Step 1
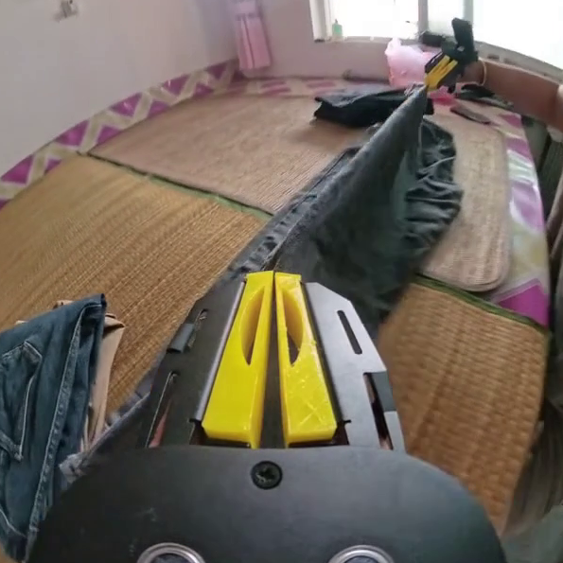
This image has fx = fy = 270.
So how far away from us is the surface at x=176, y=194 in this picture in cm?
82.1
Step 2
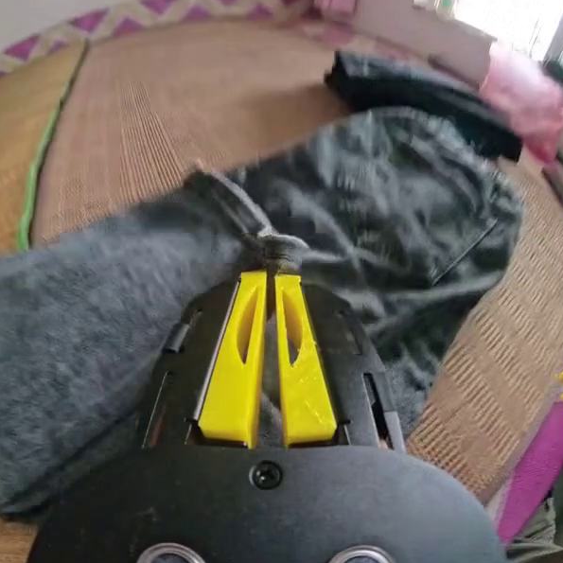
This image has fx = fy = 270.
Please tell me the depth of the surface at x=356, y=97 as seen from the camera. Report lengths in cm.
56.5
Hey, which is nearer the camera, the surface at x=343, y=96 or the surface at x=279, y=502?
surface at x=279, y=502
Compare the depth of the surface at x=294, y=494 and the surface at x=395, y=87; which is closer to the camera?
surface at x=294, y=494
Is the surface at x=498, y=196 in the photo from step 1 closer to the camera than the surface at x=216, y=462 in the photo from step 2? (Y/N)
N.
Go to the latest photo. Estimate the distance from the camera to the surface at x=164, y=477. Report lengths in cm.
4.7
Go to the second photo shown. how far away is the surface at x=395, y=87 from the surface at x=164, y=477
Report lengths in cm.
80.9
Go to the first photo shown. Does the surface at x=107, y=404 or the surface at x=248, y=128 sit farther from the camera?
surface at x=248, y=128
